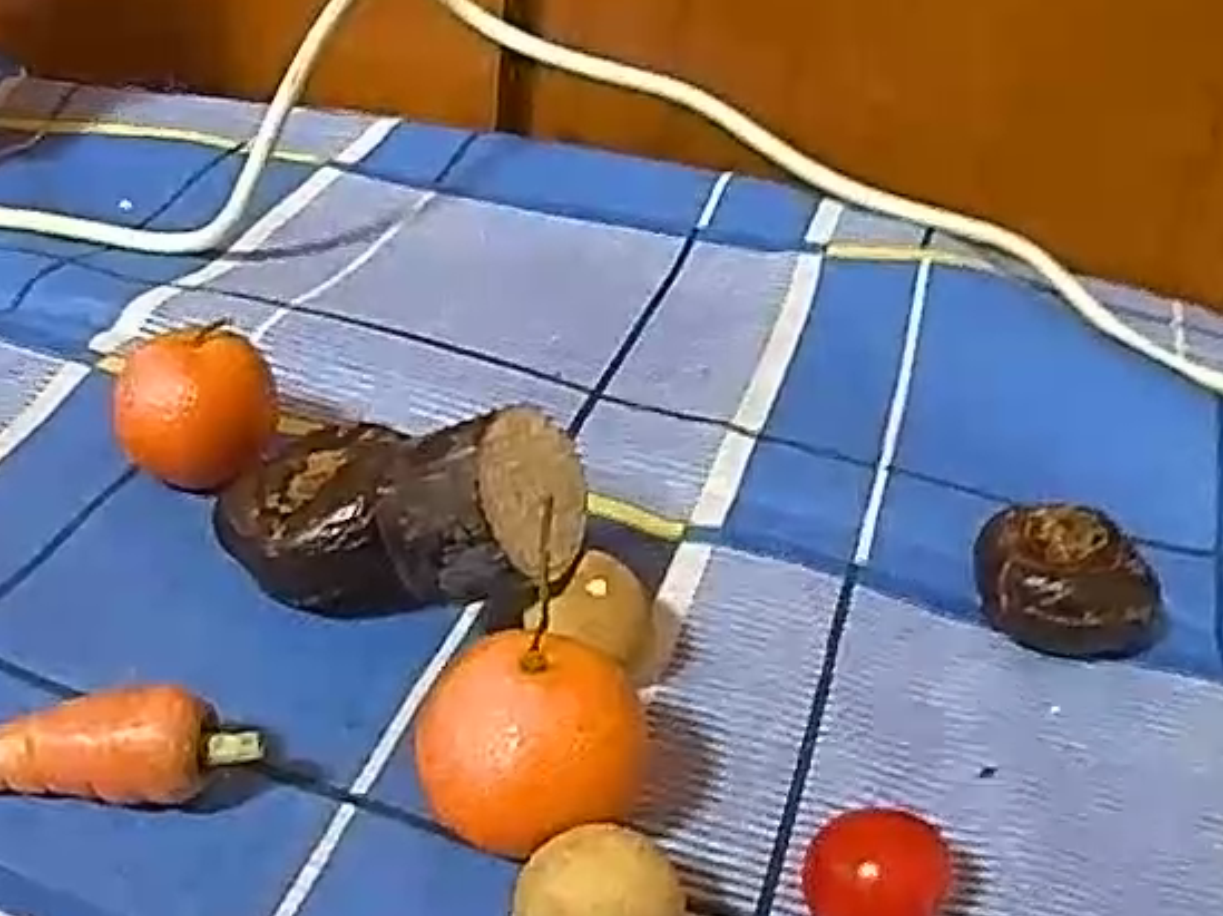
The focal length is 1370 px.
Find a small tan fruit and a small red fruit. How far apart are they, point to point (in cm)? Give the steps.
Small tan fruit: pixel (600, 892), depth ≈ 20.9 cm
Small red fruit: pixel (872, 872), depth ≈ 22.2 cm
Offset across the image ≈ 4.4 cm
Depth offset = 22.2 − 20.9 = 1.3 cm
Total distance = √(offset across the image² + depth offset²) = √(4.4² + 1.3²) = 4.6 cm
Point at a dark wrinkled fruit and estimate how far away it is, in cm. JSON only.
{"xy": [1059, 569], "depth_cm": 29.6}
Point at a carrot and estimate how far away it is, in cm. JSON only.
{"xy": [130, 741], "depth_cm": 21.9}
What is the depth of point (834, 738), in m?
0.272
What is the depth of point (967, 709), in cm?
28.5
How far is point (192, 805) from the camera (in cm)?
23.2
